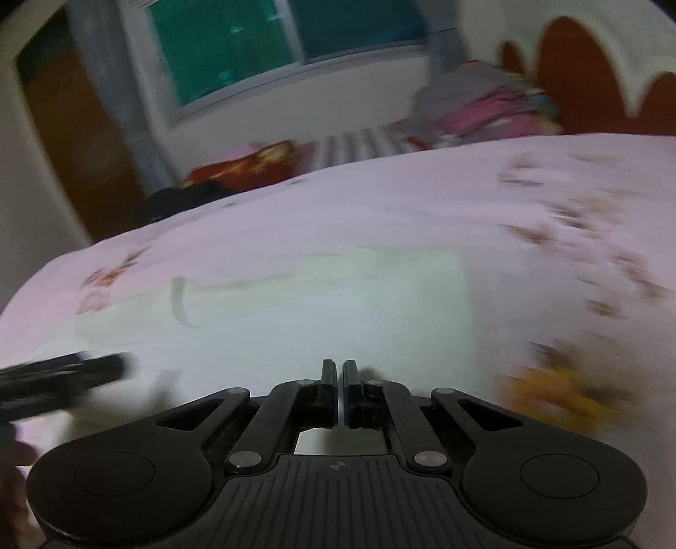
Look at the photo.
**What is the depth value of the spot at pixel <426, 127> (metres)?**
1.177 metres

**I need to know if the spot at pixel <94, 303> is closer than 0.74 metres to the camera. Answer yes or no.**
Yes

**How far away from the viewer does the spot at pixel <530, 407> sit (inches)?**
5.5 inches

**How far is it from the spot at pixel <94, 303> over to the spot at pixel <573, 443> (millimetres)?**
473 millimetres

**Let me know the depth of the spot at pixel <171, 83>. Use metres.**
1.378 metres

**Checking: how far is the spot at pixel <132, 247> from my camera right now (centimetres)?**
42.2 centimetres

